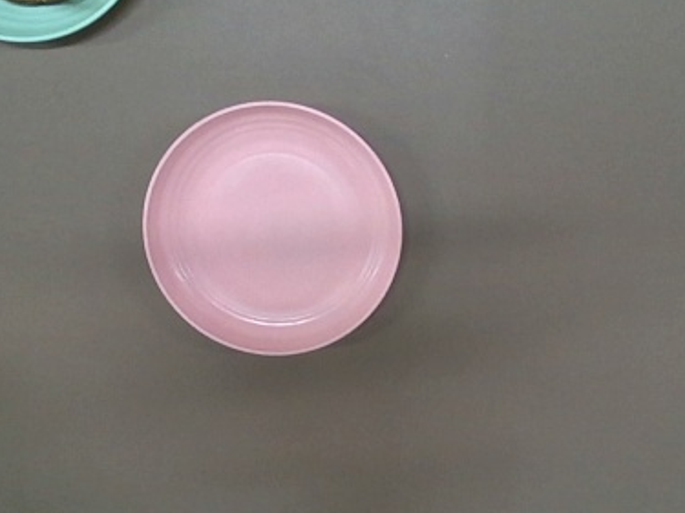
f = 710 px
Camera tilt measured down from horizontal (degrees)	76
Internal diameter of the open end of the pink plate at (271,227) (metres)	0.185
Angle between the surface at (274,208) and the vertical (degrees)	90
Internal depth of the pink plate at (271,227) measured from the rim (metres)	0.019
